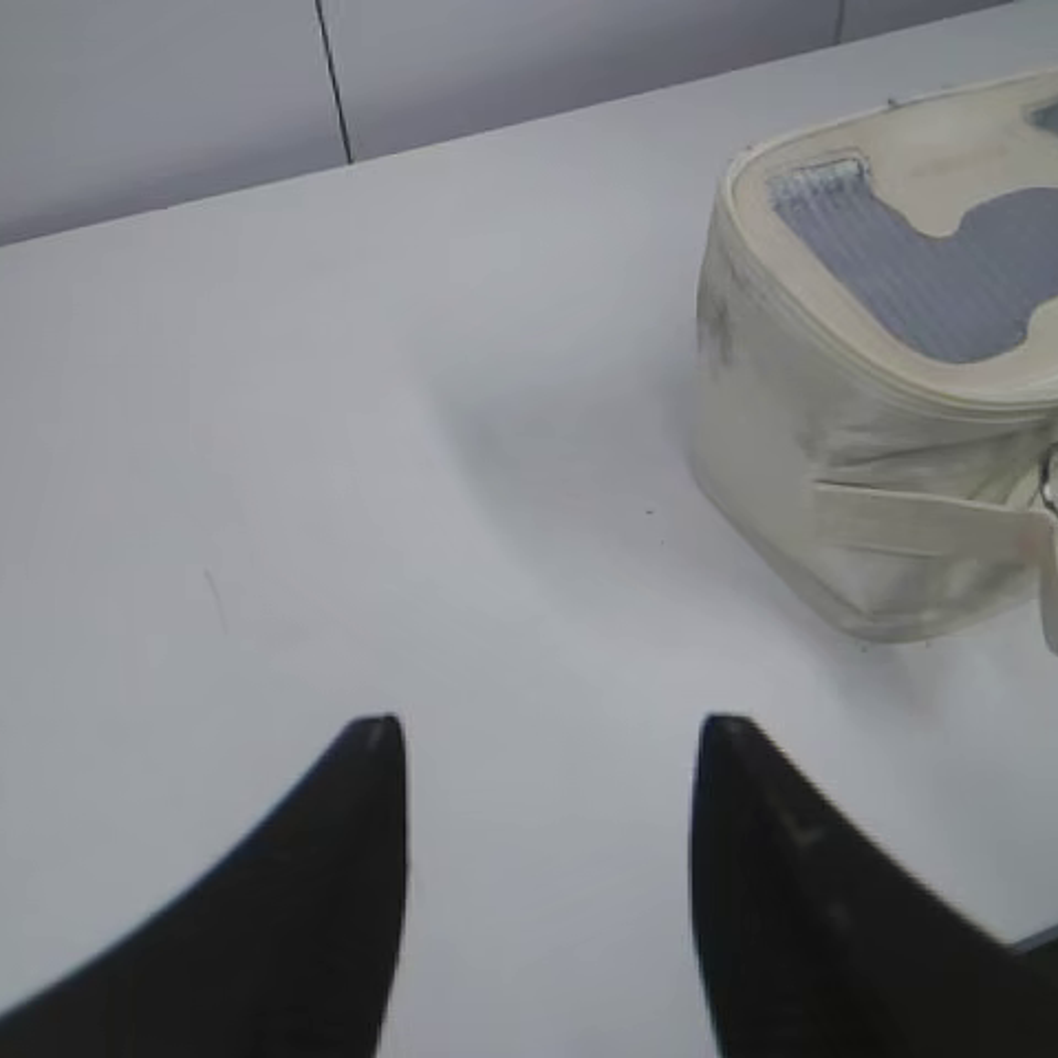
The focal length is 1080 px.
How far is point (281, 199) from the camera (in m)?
0.686
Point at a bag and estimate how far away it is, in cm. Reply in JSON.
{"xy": [964, 296], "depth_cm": 35.1}
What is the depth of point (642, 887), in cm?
37.1
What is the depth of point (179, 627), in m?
0.465
